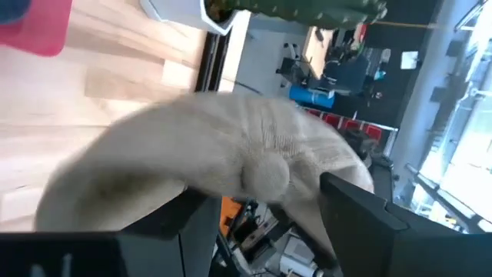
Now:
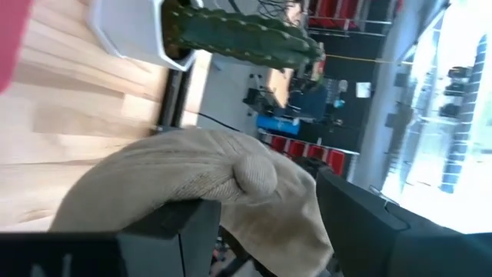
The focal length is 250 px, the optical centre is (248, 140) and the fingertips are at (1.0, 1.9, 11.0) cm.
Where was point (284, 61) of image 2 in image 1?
[339, 19]
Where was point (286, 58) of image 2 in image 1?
[340, 16]
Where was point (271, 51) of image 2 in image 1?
[324, 9]
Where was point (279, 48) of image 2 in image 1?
[333, 5]
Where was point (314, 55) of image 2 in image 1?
[375, 12]
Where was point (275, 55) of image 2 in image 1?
[328, 13]
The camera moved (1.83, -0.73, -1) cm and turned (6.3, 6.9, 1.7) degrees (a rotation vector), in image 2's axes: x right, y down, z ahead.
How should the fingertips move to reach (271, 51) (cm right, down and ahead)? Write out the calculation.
Match in image 1: (324, 9)
Lens distortion: small
Without the rotation = (324, 9) rotated by (-6.3, -6.9, -1.7) degrees = (286, 44)
Shift in x = 286 - 271 = 15 px
Pixels from centre = 286 - 248 = 38 px
Depth = (focal length × move right - pixels from centre × move ahead) / shift = (250 × 1.83 - 38 × (-1)) / 15 = (457.5 - (-38)) / 15 = 495.5 / 15 = 33.0 cm
Right of the camera ≈ 3.2 cm
Down from the camera ≈ -11.8 cm
Offset = (right, down, depth) - fingertips = (3.2, -11.8, 33.0) - (1.0, 1.9, 11.0) = (2.2, -13.7, 22.0) cm
Between the fingers? no
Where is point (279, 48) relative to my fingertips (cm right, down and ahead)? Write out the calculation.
Match in image 1: (333, 5)
Lens distortion: small
Without the rotation = (333, 5) rotated by (-6.3, -6.9, -1.7) degrees = (294, 40)
Shift in x = 294 - 279 = 15 px
Pixels from centre = 294 - 248 = 46 px
Depth = (focal length × move right - pixels from centre × move ahead) / shift = (250 × 1.83 - 46 × (-1)) / 15 = (457.5 - (-46)) / 15 = 503.5 / 15 = 33.6 cm
Right of the camera = (x - centre x) × depth / focal length = (279 - 248) × 33.6 / 250 = 4.2 cm
Down from the camera = (y - centre y) × depth / focal length = (48 - 140) × 33.6 / 250 = -12.4 cm
Offset = (right, down, depth) - fingertips = (4.2, -12.4, 33.6) - (1.0, 1.9, 11.0) = (3.2, -14.3, 22.6) cm
Between the fingers? no
